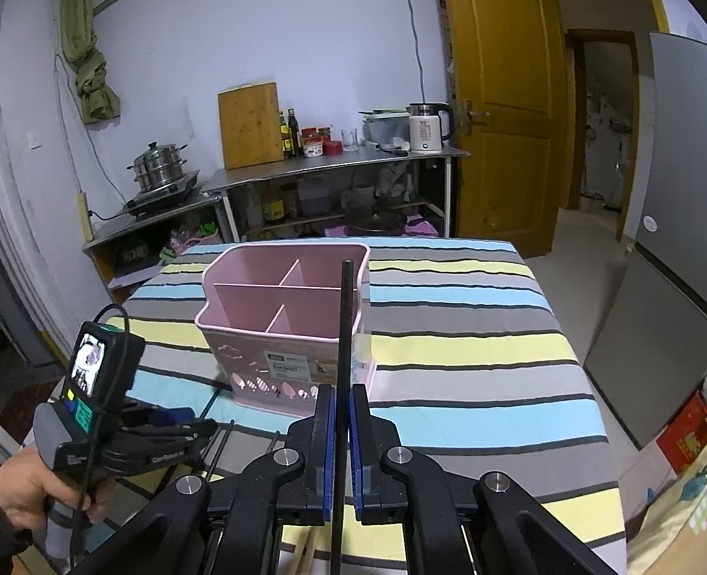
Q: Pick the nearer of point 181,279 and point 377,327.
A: Point 377,327 is closer.
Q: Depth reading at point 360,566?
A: About 16.1 cm from the camera.
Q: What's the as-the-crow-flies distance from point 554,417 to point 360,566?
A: 21.7 cm
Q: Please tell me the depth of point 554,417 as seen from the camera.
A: About 23.5 cm from the camera.
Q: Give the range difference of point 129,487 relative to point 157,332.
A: Estimated -20.6 cm.
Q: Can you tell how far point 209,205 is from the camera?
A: Depth: 115.9 cm.
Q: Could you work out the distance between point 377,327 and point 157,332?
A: 33.3 cm or so.
